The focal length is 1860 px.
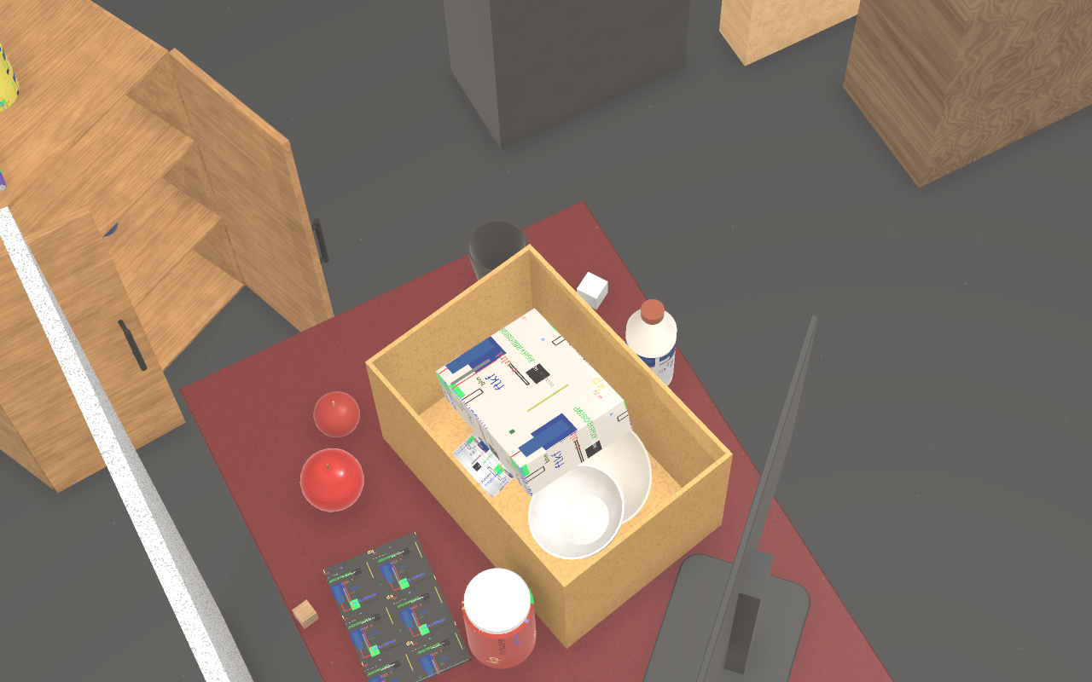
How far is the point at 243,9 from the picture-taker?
3.813 meters

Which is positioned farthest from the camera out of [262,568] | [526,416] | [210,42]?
[210,42]

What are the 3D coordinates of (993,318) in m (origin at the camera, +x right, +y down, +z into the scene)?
(0.828, -0.042, 3.438)

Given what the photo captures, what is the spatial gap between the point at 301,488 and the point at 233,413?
17.3 centimetres

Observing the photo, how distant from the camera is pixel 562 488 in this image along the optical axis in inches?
91.07

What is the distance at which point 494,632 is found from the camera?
219.4 centimetres

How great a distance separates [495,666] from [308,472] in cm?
34.3

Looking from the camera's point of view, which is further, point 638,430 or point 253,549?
point 253,549

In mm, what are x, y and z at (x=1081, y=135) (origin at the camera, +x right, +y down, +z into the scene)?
(1043, -400, 3622)

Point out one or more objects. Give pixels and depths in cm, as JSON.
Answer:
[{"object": "cube", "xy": [593, 290], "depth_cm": 252.6}, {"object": "bottle", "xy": [653, 338], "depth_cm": 236.7}]

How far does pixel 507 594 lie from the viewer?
7.250ft

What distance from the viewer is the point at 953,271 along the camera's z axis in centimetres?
348.7

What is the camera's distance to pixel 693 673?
90.28 inches

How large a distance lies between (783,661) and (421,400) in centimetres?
57.7

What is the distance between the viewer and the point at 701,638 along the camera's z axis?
231.4 cm

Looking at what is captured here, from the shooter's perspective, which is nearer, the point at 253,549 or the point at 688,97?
the point at 253,549

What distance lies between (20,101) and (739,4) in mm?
1434

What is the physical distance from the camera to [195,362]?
135.15 inches
